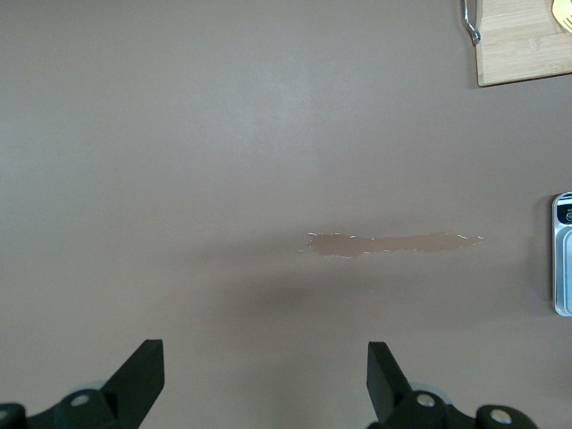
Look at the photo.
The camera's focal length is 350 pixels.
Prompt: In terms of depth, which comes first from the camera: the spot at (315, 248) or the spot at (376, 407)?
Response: the spot at (376, 407)

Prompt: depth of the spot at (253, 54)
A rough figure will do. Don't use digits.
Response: five hundred nine millimetres

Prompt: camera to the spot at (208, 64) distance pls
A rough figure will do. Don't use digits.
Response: five hundred twelve millimetres

